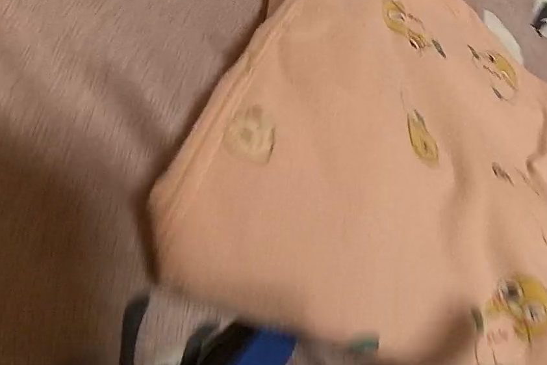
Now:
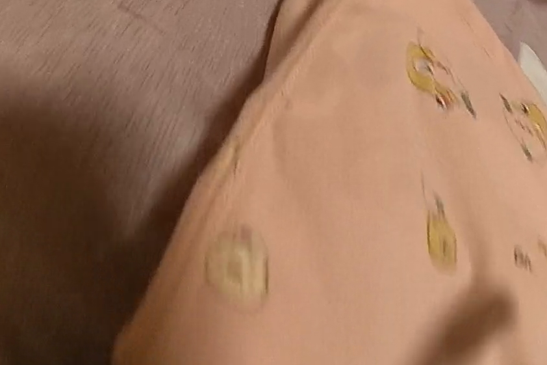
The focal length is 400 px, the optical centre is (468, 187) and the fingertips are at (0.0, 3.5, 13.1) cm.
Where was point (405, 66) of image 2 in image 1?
[381, 13]
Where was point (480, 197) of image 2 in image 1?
[454, 118]
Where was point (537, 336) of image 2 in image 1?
[525, 242]
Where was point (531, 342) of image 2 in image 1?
[520, 246]
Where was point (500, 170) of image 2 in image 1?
[473, 102]
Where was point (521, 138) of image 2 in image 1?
[491, 81]
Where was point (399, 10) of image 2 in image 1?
out of view
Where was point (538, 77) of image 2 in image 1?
[503, 35]
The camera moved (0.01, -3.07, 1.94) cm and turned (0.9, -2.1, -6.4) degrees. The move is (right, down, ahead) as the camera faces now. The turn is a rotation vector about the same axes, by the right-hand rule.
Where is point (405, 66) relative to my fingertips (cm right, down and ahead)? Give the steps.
In image 1: (381, 13)
Lens distortion: too large to triangulate
Depth ≈ 12.8 cm
Right of the camera ≈ -2.1 cm
Down from the camera ≈ -4.0 cm
From the fingertips = (right, down, depth) - fingertips = (-2.1, -4.0, 12.8) - (0.0, 3.5, 13.1) = (-2.1, -7.5, -0.3) cm
If I closed now, would that point be between the fingertips? no
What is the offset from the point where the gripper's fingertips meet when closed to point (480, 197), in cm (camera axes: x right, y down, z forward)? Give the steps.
In image 1: (454, 118)
Lens distortion: small
Corrected for the turn = (454, 118) rotated by (-0.9, 2.1, 6.4) degrees = (476, 124)
Disparity in y = 124 - 197 = -73 px
Pixels from centre = 124 - 187 = -63 px
Depth = (focal length · move down - pixels from centre · move ahead) / disparity = (400 · (-3.07) - (-63) · 1.94) / (-73) = (-1228 - (-122.22)) / (-73) = -1105.78 / (-73) = 15.1 cm
Right of the camera = (x - centre x) · depth / focal length = (480 - 468) · 15.1 / 400 = 0.5 cm
Down from the camera = (y - centre y) · depth / focal length = (197 - 187) · 15.1 / 400 = 0.4 cm
From the fingertips = (right, down, depth) - fingertips = (0.5, 0.4, 15.1) - (0.0, 3.5, 13.1) = (0.5, -3.1, 2.0) cm
If I closed now, would that point be between the fingertips? no
